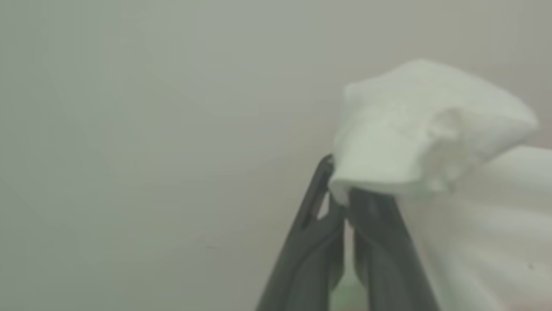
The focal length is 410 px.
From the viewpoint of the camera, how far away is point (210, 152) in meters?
0.32

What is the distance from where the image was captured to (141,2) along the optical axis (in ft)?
0.91

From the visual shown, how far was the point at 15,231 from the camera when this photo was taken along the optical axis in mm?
365

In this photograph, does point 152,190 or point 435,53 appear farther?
point 152,190

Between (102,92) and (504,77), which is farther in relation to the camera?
(102,92)

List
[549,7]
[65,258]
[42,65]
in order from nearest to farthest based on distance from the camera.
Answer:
1. [549,7]
2. [42,65]
3. [65,258]

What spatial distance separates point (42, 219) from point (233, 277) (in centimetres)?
15.6

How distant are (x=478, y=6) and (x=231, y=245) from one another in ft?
0.86

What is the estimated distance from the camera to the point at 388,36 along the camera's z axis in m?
0.26

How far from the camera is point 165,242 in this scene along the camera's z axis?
0.36 metres

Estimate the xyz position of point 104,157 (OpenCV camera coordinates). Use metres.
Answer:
(-0.126, 0.001, 0.335)

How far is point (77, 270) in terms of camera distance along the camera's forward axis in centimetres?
37.0

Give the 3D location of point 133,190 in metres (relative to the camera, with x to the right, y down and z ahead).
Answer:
(-0.108, 0.026, 0.343)

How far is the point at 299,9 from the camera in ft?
0.86

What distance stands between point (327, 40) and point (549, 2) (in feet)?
0.49

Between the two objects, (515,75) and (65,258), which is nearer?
(515,75)

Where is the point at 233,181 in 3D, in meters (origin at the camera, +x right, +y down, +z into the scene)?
(-0.031, 0.019, 0.324)

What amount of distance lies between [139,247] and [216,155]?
0.354 feet

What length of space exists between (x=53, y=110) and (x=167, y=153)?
85 millimetres

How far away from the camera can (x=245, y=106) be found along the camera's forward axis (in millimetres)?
296

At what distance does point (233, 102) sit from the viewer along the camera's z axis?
29.7cm

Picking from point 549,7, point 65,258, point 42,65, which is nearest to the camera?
point 549,7

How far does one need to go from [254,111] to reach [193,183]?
7.8 cm
